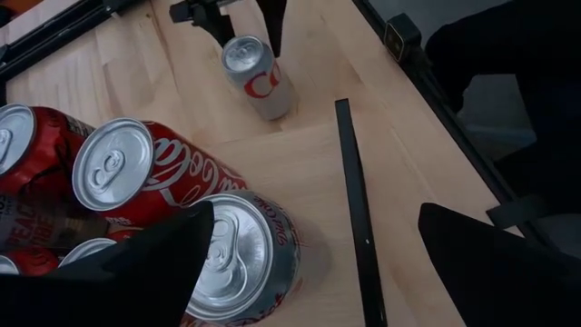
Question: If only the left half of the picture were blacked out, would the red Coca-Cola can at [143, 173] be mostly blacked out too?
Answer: yes

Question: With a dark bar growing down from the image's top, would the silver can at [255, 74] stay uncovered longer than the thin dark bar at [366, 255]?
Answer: no

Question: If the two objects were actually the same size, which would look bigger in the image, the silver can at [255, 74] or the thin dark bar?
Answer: the thin dark bar

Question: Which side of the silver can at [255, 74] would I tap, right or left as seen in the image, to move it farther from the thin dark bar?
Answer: right

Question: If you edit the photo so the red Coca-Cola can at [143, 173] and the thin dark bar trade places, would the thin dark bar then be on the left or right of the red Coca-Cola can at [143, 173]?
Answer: left

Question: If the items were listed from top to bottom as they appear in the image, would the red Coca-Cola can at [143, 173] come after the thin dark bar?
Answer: no

